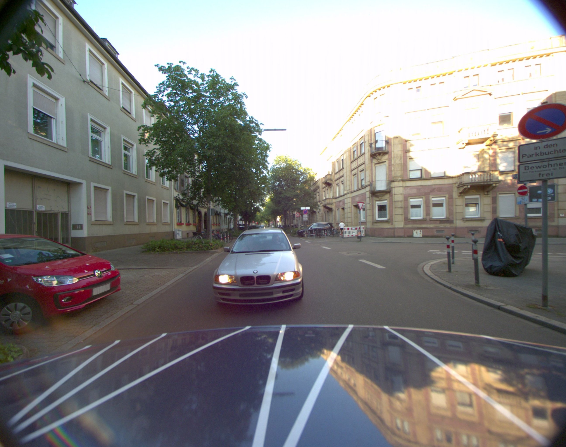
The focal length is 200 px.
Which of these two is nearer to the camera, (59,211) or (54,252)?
(54,252)

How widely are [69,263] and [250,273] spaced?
3799 mm

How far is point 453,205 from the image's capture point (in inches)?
655

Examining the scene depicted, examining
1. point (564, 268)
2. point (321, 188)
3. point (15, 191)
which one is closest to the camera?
point (564, 268)

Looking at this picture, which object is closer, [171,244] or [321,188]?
[171,244]

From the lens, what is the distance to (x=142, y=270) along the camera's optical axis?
7631mm

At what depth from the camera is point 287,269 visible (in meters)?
3.90

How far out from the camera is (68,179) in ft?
31.1

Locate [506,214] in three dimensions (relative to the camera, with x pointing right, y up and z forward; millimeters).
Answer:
(17677, 877, 15795)

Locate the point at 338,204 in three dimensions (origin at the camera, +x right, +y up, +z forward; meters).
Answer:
(7.66, 3.02, 28.01)

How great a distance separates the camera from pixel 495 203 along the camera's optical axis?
1585 cm

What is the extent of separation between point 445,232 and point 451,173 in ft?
16.1

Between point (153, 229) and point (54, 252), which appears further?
point (153, 229)

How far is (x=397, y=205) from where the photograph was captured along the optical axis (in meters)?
17.7

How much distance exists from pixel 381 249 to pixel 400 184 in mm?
9156

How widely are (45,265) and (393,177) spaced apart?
20.7 meters

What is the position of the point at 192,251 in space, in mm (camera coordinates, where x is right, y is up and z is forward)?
(-5148, -1435, 11167)

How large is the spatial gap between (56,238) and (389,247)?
1846cm

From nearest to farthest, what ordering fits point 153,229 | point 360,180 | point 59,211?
point 59,211 → point 153,229 → point 360,180

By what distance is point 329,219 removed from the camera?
32155 millimetres

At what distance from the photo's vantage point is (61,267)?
3703 mm

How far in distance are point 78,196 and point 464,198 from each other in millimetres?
26098

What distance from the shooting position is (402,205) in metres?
17.6
